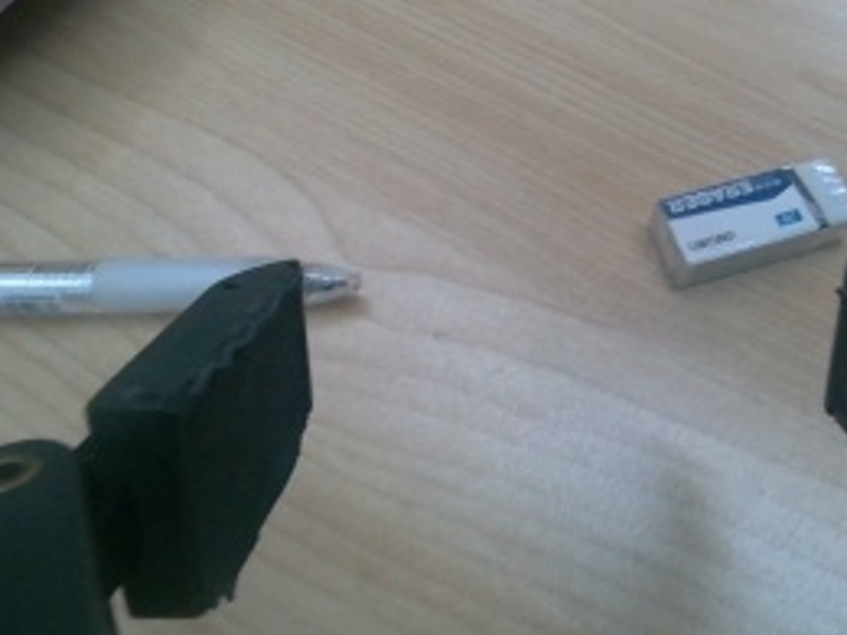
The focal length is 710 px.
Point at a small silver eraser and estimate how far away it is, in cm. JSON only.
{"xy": [750, 219], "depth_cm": 15.3}
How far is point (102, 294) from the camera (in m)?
0.146
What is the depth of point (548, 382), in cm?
14.7
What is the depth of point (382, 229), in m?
0.164
